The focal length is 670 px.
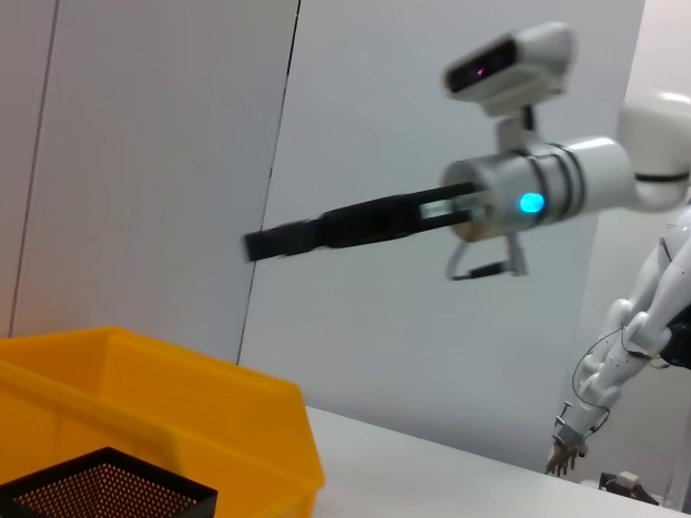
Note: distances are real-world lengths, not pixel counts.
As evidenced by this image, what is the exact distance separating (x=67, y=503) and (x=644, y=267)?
209.2 cm

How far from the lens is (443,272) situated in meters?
0.815

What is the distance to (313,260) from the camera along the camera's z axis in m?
0.852

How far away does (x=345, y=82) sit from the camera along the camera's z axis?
2.721ft

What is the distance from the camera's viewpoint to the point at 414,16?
0.808 metres

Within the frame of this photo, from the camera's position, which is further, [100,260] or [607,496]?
[607,496]

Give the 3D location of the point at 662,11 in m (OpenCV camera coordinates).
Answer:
(1.112, -0.869, 2.401)

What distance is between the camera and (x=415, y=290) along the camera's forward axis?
2.701 ft

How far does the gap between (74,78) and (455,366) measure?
0.528m

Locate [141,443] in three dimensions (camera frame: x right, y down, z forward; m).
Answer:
(-0.112, 0.102, 0.374)

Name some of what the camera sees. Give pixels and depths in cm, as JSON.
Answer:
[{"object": "pen holder", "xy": [107, 494], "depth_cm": 34.8}, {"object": "trash can", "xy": [162, 405], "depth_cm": 52.9}]

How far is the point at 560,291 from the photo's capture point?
78.3 cm

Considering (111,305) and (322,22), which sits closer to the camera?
(111,305)

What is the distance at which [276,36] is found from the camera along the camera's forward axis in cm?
79.5

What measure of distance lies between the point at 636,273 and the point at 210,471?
2336 millimetres

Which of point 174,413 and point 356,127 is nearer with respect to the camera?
point 174,413

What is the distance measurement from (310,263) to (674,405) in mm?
2107

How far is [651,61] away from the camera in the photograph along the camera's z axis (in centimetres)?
242.4
